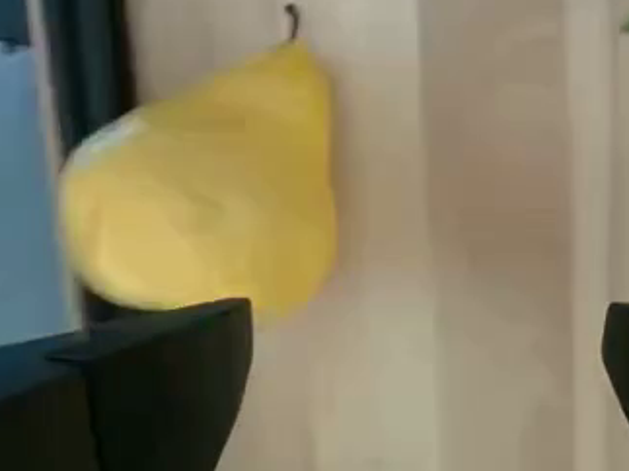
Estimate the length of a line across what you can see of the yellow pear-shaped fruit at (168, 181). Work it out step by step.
Physical span ≈ 7.4 cm
Edge pixels: (62, 185), (332, 176)
Span in the image = sqrt((332 - 62)^2 + (185 - 176)^2) = 270 px
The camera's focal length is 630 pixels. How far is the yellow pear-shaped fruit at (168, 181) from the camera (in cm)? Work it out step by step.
Distance = focal length * physical span / span in the image = 630 * 7.4 / 270 = 17.3 cm
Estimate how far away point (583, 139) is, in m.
0.21
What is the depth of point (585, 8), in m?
0.20
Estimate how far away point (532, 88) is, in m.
0.21
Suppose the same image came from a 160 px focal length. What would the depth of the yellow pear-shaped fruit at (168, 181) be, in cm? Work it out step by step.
Distance = focal length * physical span / span in the image = 160 * 7.4 / 270 = 4.4 cm
